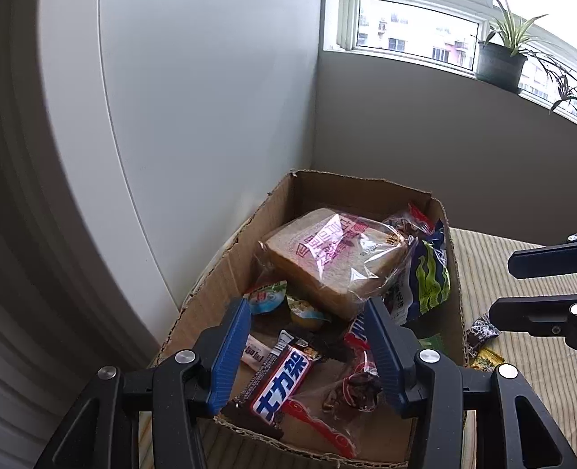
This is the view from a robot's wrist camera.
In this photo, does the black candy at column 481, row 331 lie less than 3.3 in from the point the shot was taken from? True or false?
false
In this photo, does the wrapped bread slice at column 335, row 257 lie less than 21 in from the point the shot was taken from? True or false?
true
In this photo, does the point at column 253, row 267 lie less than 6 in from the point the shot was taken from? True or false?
false
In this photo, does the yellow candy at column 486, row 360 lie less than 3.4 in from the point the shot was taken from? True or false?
false
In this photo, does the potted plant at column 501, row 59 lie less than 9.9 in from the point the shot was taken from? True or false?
false
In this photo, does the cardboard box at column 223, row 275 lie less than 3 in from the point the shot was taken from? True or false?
false
